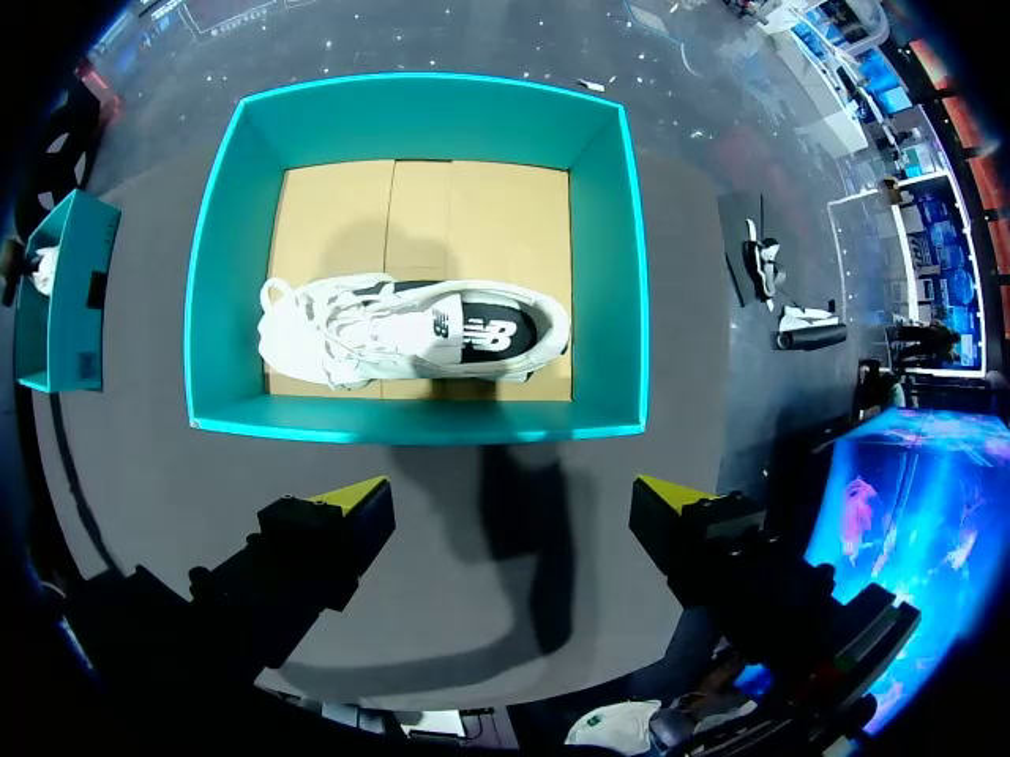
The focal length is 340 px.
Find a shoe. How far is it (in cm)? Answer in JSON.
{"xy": [344, 331], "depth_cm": 24.6}
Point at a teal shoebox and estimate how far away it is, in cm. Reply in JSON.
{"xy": [401, 117], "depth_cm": 24.7}
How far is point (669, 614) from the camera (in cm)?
44.9
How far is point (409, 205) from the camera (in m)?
0.329
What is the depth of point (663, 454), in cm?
41.7
